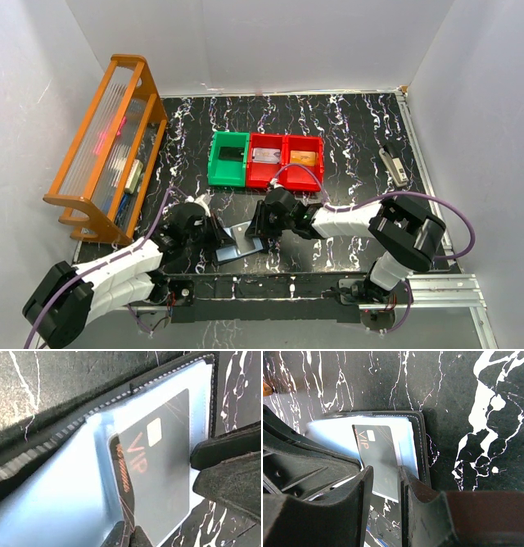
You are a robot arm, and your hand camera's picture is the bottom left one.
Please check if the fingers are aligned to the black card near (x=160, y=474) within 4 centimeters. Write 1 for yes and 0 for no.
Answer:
1
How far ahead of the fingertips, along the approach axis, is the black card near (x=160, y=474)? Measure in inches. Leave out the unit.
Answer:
1.1
